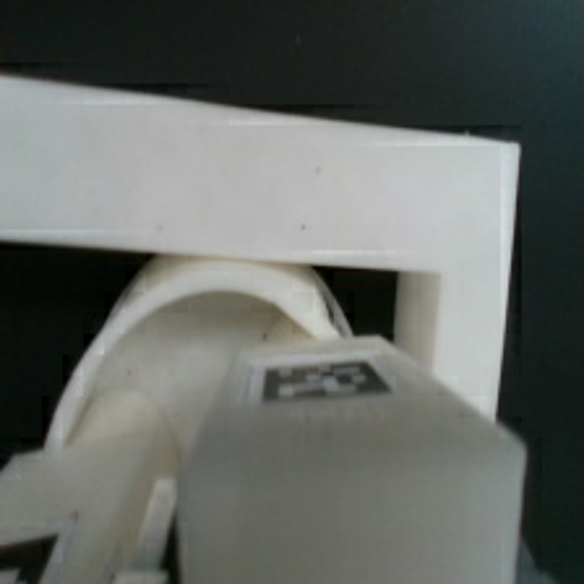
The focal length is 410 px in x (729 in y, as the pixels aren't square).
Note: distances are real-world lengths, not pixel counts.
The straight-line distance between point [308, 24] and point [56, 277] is 9 centimeters.
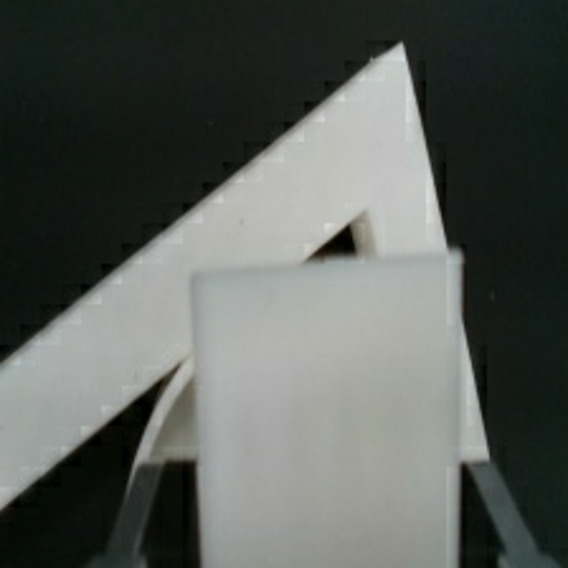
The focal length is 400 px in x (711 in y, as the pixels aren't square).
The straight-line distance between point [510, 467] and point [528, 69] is 9 centimeters.
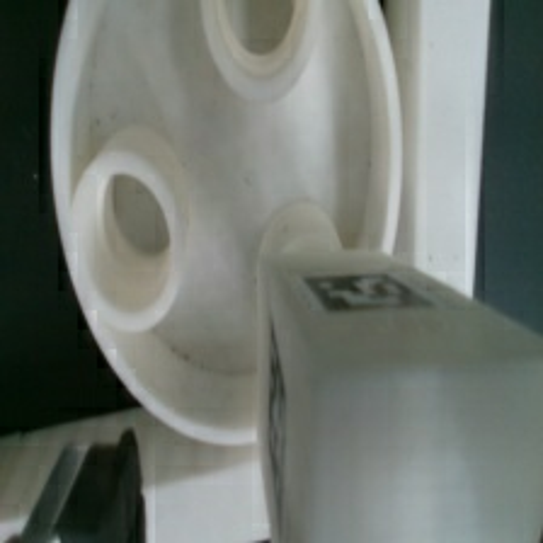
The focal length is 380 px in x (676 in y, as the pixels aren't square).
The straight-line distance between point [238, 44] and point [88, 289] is 6 centimeters.
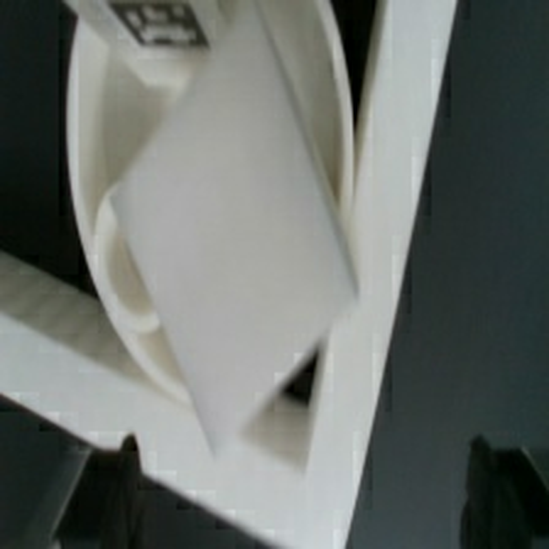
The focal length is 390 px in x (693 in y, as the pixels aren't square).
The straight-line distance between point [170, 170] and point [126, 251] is 9 centimeters.
